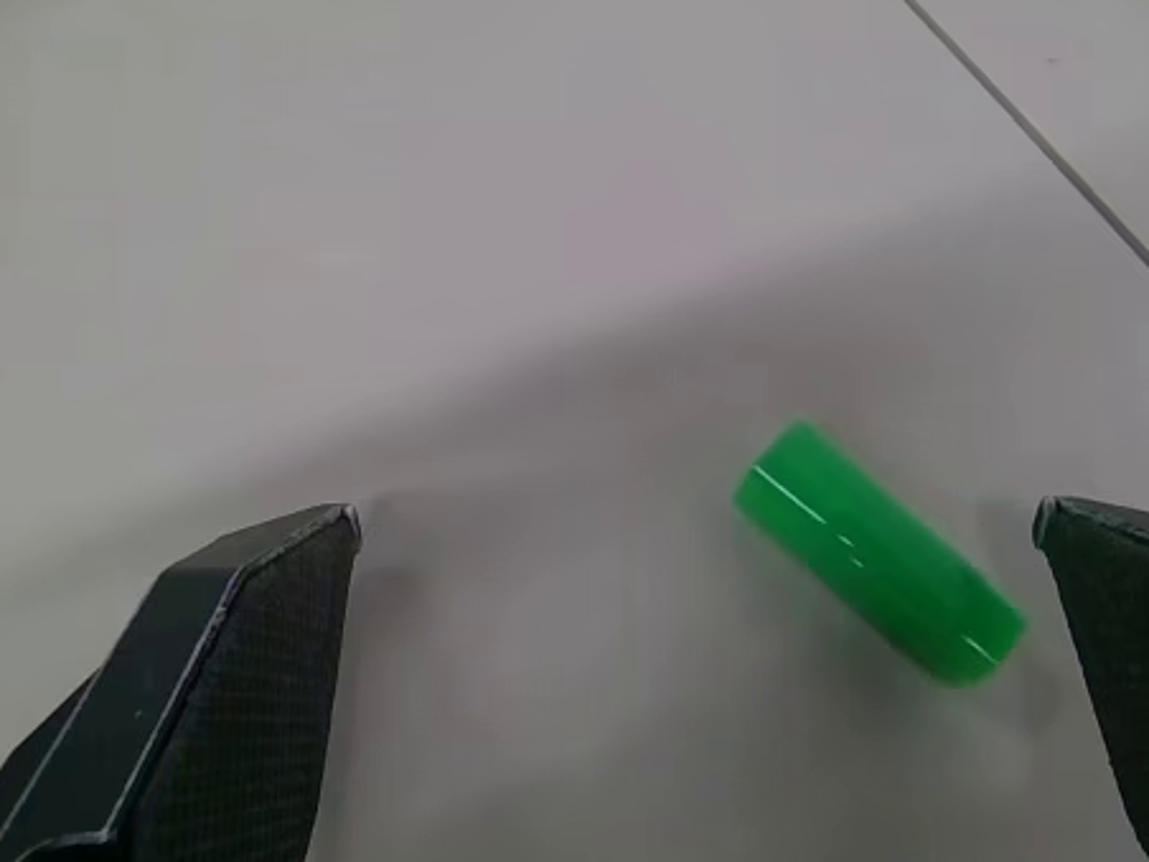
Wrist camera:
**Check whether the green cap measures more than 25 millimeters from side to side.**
no

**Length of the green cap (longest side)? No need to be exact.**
34 millimeters

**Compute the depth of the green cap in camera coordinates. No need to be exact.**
110 millimeters

